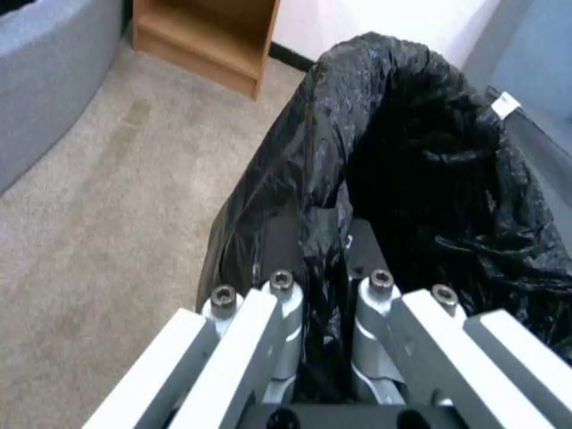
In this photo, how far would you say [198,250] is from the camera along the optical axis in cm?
57.1

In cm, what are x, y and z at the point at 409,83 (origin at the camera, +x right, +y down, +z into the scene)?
(7.3, -5.8, 17.4)

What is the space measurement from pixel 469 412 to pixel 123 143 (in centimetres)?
73.8

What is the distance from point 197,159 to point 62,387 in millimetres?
437

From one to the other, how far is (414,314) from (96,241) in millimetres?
564

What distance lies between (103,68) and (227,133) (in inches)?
12.85

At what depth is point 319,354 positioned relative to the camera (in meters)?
0.10

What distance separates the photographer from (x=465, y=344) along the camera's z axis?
0.07m

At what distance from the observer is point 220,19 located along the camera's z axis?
106.5 cm

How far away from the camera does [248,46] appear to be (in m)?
1.03

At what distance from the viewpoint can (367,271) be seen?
0.320 ft

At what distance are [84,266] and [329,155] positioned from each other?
0.50 metres

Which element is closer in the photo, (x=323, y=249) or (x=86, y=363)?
(x=323, y=249)

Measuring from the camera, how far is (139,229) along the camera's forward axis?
0.55 m

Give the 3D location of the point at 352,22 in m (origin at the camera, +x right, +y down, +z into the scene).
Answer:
(0.259, -0.575, 1.166)

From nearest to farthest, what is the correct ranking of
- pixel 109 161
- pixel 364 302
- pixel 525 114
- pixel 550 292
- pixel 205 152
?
pixel 364 302
pixel 550 292
pixel 109 161
pixel 205 152
pixel 525 114

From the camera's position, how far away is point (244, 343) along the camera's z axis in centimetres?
7.0

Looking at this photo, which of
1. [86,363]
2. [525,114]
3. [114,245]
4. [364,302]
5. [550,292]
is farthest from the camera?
[525,114]

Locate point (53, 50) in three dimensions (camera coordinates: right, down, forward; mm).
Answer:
(-421, -221, 517)

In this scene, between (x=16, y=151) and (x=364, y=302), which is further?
(x=16, y=151)

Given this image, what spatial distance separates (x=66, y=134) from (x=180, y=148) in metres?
0.23

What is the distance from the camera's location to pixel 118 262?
1.636 feet

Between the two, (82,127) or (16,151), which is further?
(82,127)
